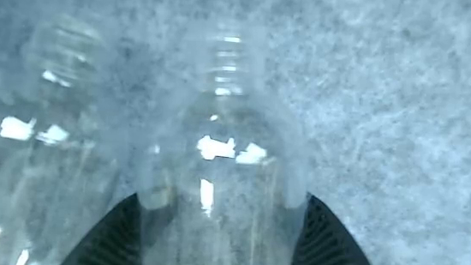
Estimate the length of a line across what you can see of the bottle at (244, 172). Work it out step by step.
True span ≈ 4.6 cm
Opposite edges: (144, 172), (299, 172)
Apparent span = 299 − 144 = 155 px
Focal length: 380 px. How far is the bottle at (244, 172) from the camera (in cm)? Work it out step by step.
Depth = focal length × true span / apparent span = 380 × 4.6 / 155 = 11.3 cm
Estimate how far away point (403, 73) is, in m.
0.10
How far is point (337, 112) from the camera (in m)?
0.11
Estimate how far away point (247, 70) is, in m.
0.11
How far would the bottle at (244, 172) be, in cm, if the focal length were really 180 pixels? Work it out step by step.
Depth = focal length × true span / apparent span = 180 × 4.6 / 155 = 5.3 cm
